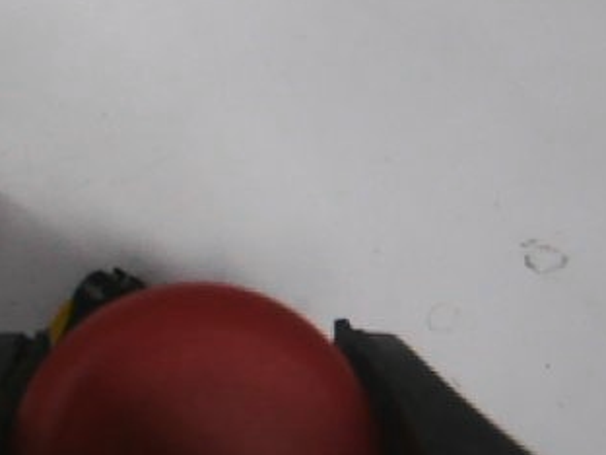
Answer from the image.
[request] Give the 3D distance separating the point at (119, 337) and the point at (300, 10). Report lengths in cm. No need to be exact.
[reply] 10 centimeters
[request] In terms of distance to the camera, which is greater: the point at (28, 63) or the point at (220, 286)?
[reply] The point at (28, 63)
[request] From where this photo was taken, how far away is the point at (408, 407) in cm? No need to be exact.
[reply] 10 centimeters
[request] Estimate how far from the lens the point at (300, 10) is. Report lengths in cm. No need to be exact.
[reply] 18 centimeters
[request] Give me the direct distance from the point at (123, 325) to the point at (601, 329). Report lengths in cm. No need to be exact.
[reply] 12 centimeters
